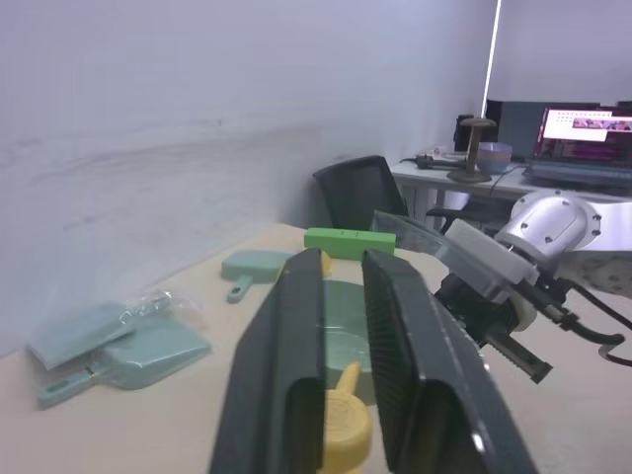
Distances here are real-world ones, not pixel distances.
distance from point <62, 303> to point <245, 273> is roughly 0.290 metres
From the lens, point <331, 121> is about 1.054 metres away.
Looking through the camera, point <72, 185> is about 0.550 metres away.
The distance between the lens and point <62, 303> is 0.562 metres.
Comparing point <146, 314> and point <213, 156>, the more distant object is point <213, 156>.
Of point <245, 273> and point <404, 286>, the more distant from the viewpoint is point <245, 273>.
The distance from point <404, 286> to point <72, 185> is 0.606 metres.
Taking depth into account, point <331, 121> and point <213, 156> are 0.417 metres apart.
